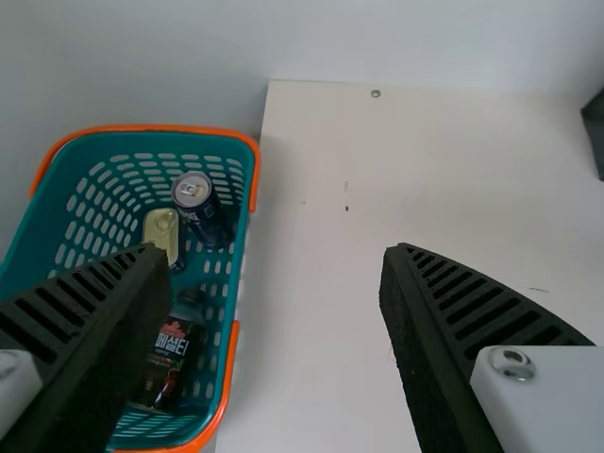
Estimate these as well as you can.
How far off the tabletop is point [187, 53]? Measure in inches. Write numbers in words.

Two inches.

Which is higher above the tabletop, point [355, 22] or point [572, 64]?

Point [355, 22].

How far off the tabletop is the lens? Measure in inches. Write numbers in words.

Seventeen inches.

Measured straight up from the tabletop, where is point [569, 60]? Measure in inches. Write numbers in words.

Two inches.

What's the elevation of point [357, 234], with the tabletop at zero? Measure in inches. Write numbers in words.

Zero inches.

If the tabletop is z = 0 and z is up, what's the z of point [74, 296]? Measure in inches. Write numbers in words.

Fourteen inches.

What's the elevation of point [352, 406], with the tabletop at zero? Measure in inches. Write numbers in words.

Zero inches.

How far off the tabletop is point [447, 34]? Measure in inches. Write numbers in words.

Four inches.

